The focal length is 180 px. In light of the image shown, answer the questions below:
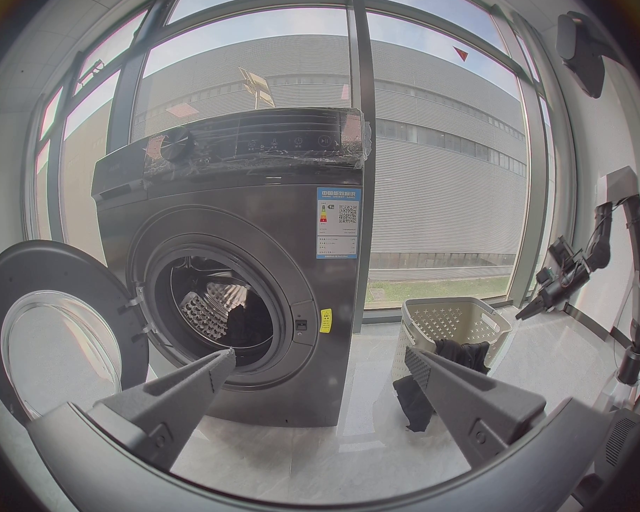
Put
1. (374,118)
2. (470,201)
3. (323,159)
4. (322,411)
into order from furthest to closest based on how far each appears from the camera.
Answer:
(470,201)
(374,118)
(322,411)
(323,159)

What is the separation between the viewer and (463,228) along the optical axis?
97.5 cm

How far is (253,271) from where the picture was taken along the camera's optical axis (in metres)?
0.302

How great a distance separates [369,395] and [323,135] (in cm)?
83.2

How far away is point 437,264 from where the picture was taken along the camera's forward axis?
1057 millimetres

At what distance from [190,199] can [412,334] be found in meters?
0.662

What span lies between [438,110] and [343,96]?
1.830 feet

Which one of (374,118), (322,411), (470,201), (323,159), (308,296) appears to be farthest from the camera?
(470,201)

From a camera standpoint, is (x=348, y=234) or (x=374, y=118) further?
(x=374, y=118)

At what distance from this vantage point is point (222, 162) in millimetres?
233

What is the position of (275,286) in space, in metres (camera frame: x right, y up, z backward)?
(-0.079, -0.054, -0.316)

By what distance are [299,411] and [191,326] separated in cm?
39.0

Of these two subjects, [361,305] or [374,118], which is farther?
[361,305]

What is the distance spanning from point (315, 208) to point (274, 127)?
0.454 feet

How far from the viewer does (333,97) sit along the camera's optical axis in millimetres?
749

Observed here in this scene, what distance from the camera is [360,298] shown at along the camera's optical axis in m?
0.923

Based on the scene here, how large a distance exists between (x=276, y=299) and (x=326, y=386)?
0.887 feet

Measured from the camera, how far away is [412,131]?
2.613ft

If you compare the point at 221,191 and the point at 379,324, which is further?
the point at 379,324

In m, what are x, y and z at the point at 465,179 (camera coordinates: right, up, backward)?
(0.889, 0.471, -0.887)

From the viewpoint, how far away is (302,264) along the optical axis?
0.970ft

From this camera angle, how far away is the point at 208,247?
11.30 inches

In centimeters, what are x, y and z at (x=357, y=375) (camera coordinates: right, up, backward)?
(16.4, -52.2, -69.7)
